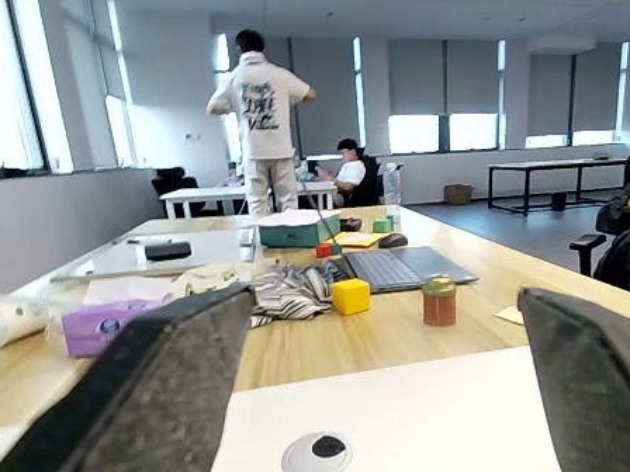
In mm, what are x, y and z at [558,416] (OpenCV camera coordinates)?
(45, 33, 72)

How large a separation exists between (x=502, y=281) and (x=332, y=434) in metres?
0.505

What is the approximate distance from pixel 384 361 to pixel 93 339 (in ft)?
1.274

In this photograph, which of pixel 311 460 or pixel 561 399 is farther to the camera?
pixel 311 460

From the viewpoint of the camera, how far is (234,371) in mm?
91

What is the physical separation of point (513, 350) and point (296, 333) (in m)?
0.297

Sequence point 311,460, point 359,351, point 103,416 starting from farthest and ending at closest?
1. point 359,351
2. point 311,460
3. point 103,416

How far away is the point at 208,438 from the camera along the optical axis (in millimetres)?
79

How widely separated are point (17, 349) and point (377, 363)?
49.3cm

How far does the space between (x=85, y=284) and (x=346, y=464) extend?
769mm

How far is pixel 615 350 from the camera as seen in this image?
0.058 m

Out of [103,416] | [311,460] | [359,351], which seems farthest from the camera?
[359,351]

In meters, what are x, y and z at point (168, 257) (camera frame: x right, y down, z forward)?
(-0.351, 0.055, 1.096)

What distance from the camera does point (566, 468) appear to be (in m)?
0.070

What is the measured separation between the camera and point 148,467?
0.207ft

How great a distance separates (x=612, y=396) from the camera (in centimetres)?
5.5

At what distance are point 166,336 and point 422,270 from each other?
803 millimetres

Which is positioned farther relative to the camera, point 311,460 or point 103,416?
point 311,460

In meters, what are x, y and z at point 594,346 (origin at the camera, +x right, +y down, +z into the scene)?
(0.044, 0.017, 0.061)

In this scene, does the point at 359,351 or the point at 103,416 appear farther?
the point at 359,351

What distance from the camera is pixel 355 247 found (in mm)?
1071

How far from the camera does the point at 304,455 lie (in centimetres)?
35.5

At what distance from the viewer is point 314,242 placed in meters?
1.138
